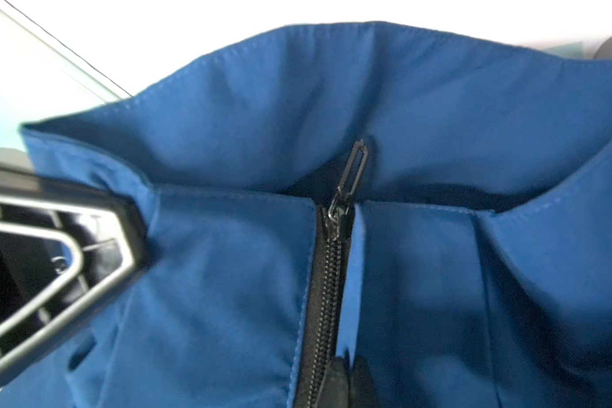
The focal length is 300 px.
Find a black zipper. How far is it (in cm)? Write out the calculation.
Pixel: (323, 329)
Opposite edges: (307, 305), (340, 310)
Size in pixels = sqrt((340 - 307)^2 + (310 - 305)^2) = 33 px
Real size: about 1.3 cm
Distance from the camera = focal length * real size / size in pixels = 300 * 1.3 / 33 = 11.8 cm
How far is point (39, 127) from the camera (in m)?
0.086
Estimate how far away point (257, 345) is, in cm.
11.3
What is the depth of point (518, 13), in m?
0.190
